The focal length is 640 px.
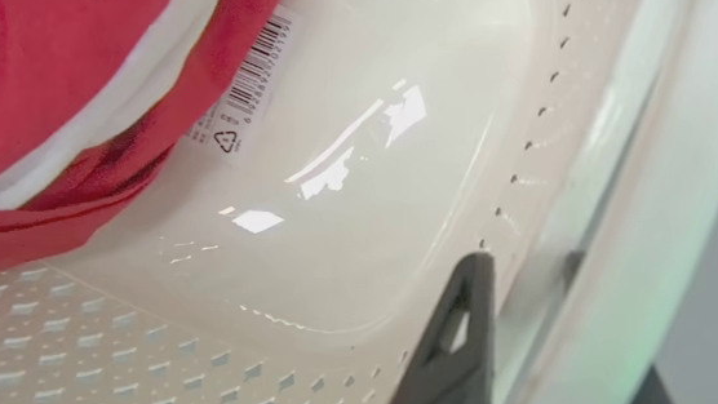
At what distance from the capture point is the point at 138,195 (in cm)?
27.0

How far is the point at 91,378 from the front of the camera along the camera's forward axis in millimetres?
229

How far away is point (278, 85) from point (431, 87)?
60mm

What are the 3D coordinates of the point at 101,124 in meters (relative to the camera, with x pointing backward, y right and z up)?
(-0.229, -0.080, 0.024)

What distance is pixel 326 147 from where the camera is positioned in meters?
0.266

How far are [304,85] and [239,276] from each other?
0.260 feet

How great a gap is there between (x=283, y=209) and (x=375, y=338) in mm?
63

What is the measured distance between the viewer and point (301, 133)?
0.877 feet

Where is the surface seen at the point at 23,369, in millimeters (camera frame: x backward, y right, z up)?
(-225, -103, -53)

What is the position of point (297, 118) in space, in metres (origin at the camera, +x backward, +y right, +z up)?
(-0.268, -0.023, 0.033)

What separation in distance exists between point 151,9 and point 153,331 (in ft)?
0.372

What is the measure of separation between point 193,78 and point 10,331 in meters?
0.105

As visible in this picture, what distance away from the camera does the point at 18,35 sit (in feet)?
0.685

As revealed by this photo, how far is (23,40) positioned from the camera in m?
0.209

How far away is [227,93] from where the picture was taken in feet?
0.883

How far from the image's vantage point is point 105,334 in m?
0.250

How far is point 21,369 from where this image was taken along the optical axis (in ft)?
0.737

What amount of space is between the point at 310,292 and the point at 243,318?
0.087 ft
